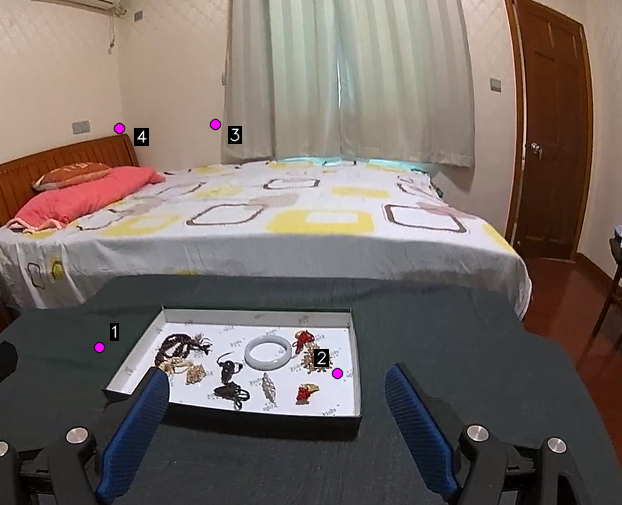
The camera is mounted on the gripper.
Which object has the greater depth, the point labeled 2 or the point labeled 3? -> Of the point labeled 2 and the point labeled 3, the one sitting further away is the point labeled 3.
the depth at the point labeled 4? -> From the lens, the point labeled 4 is about 201.3 centimeters away.
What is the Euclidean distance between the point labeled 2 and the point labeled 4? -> Straight-line distance, the point labeled 2 to the point labeled 4: 252.5 centimeters.
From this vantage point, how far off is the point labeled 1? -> The camera's distance to the point labeled 1 comes out to 43.1 centimeters.
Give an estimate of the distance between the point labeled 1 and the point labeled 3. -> The point labeled 1 and the point labeled 3 sit about 195.3 centimeters from each other.
